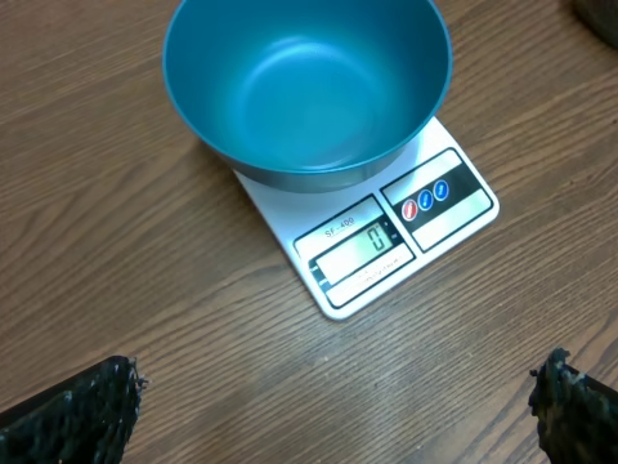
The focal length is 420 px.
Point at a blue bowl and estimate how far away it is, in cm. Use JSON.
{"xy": [308, 79], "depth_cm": 30.7}
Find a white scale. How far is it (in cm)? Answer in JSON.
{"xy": [365, 232], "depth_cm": 29.1}
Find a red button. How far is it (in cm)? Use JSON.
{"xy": [411, 208], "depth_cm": 29.9}
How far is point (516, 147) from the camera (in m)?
0.342
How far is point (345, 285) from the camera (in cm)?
28.1
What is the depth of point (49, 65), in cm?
35.7
